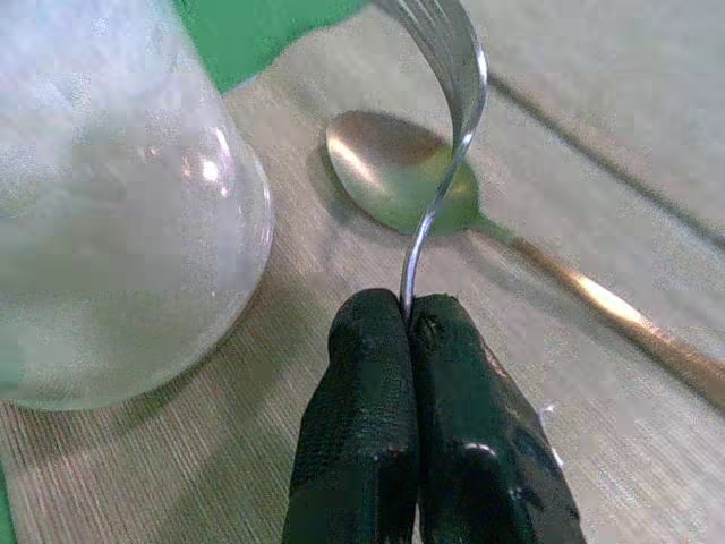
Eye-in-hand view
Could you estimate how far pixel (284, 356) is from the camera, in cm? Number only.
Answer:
14.9
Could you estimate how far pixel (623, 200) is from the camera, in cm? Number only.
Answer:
16.2
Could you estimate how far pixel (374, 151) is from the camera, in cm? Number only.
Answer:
17.1
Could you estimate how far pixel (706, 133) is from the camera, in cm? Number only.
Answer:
17.1
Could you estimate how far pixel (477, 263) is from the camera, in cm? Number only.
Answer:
15.6
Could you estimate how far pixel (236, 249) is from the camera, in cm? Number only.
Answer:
13.1
